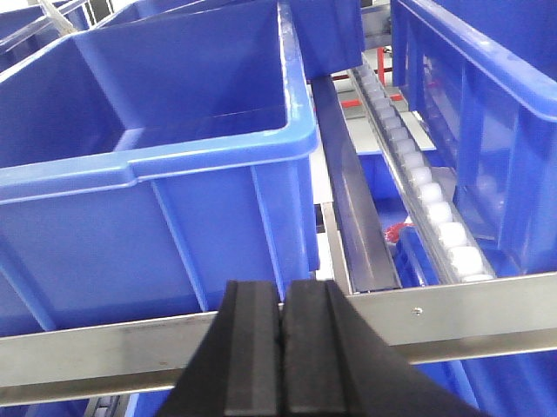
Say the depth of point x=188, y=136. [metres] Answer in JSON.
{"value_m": 0.689}

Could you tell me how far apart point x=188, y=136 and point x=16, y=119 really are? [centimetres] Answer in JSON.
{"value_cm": 24.2}

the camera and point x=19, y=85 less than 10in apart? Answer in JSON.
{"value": false}

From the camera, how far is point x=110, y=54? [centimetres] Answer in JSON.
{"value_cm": 68.0}

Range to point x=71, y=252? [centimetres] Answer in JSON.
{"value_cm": 31.8}

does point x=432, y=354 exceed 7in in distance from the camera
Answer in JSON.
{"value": true}

